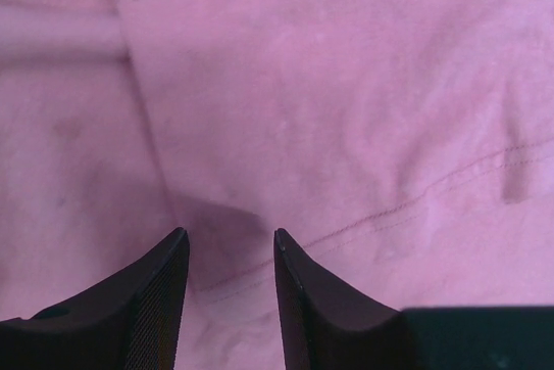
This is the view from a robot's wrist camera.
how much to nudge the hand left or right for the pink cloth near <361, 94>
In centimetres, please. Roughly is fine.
For the pink cloth near <361, 94>: 5 centimetres to the right.
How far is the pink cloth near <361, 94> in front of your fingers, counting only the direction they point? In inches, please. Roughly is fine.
2 inches forward.
